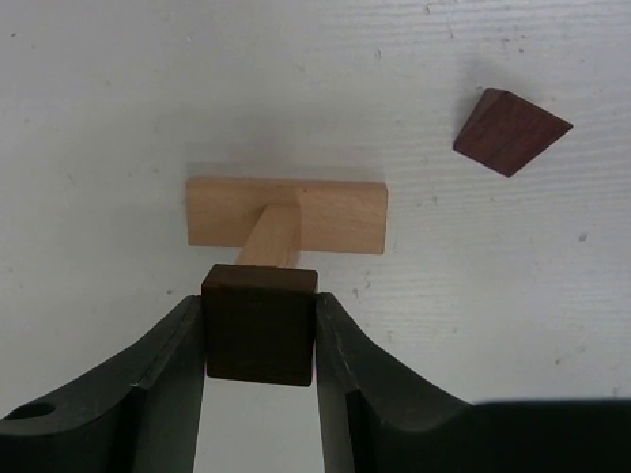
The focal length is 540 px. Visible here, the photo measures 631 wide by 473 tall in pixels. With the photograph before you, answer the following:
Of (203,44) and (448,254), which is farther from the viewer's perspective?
(448,254)

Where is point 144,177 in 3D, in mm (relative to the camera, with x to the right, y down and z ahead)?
(-81, -28, 251)

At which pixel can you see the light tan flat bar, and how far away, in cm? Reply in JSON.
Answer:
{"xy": [288, 215], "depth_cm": 22.6}

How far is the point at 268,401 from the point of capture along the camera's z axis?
285mm

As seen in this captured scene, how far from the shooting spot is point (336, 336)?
108 mm

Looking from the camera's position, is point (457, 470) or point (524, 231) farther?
point (524, 231)

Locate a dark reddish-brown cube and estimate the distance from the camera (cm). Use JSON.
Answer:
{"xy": [260, 324], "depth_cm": 14.1}

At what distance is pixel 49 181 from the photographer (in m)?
0.254

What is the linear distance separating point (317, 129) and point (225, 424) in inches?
6.59

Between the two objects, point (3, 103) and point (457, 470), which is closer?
point (457, 470)

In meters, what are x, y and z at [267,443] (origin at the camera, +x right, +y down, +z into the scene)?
(-0.027, 0.114, 0.294)

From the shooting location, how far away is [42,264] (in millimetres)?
268

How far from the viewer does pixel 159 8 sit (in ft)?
0.744

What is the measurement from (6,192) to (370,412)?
25.2 centimetres

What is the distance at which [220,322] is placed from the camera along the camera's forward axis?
141 mm

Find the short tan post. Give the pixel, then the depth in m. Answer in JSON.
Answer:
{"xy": [274, 238], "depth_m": 0.198}

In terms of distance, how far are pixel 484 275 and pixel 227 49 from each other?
6.10 inches

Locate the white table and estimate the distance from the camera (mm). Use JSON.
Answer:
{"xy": [46, 68], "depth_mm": 237}

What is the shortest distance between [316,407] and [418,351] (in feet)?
0.203

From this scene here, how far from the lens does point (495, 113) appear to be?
214 mm

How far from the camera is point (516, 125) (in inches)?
8.45
